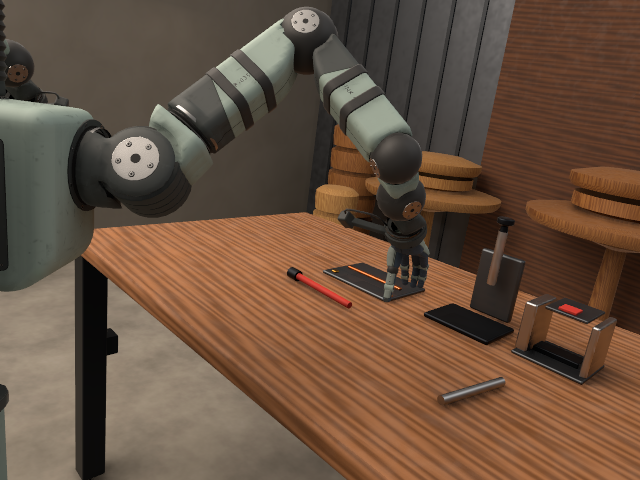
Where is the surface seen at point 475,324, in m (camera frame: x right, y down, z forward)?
(0.337, 0.183, 1.096)

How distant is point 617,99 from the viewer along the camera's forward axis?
117.23 inches

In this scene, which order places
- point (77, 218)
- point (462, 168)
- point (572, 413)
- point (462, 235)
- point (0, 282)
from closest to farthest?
point (0, 282) → point (77, 218) → point (572, 413) → point (462, 168) → point (462, 235)

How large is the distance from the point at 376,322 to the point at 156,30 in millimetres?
3326

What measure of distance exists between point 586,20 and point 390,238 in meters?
3.043

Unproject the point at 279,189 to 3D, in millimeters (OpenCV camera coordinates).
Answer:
(-388, -483, 4835)

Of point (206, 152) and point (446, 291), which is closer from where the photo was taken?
point (206, 152)

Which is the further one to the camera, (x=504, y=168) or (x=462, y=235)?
(x=462, y=235)

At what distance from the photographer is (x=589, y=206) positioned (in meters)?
2.711

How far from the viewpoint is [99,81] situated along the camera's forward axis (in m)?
3.466

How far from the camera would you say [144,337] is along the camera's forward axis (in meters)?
2.499

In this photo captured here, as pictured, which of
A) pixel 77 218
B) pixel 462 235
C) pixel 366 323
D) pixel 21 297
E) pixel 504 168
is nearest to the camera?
pixel 77 218

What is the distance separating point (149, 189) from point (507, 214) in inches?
129.37

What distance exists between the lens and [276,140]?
182.90 inches

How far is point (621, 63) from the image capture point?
2.945 m

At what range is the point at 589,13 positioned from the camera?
304.2 cm

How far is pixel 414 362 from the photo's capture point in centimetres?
92.1

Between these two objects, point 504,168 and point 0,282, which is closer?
point 0,282

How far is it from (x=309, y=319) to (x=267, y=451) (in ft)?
3.265

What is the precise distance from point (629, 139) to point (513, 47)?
0.976 meters

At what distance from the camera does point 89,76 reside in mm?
3414

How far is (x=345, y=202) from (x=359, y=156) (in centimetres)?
56.8

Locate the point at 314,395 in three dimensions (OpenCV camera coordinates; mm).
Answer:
(-8, 239, 778)
